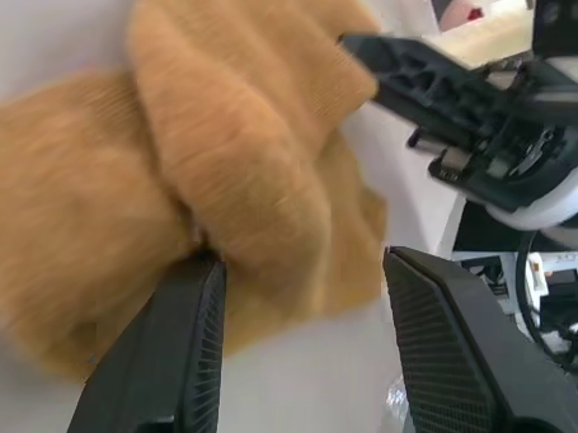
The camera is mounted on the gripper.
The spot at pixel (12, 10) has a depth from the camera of 10.1 centimetres.
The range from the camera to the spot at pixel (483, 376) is 6.4 centimetres.
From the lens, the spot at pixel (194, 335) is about 7.1 centimetres away.
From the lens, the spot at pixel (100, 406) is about 6.1 centimetres away.
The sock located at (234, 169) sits 8.8 centimetres from the camera.
